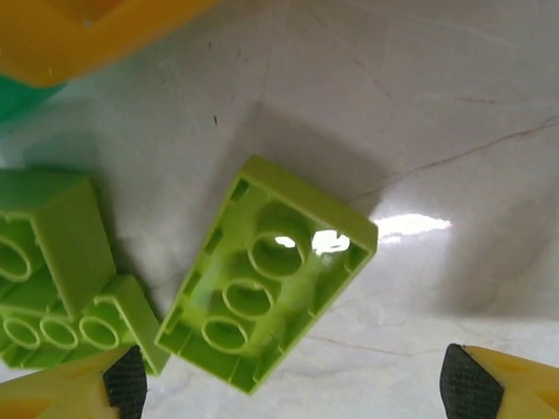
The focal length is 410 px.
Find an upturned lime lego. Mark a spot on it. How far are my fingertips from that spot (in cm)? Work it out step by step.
Where the fingertips would meet: at (292, 368), depth ≈ 9.3 cm
Upturned lime lego: at (264, 276), depth ≈ 9.3 cm
Forward = object depth − fingertip depth = 9.3 − 9.3 = 0.0 cm
Right of the fingertips ≈ -0.6 cm
Down from the fingertips ≈ -2.1 cm
Straight-line distance = √(forward² + right² + down²) = √(0.0² + (-0.6)² + (-2.1)²) = 2.2 cm
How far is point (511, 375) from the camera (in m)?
0.07
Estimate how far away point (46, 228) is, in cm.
9.0
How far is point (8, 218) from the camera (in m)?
0.09
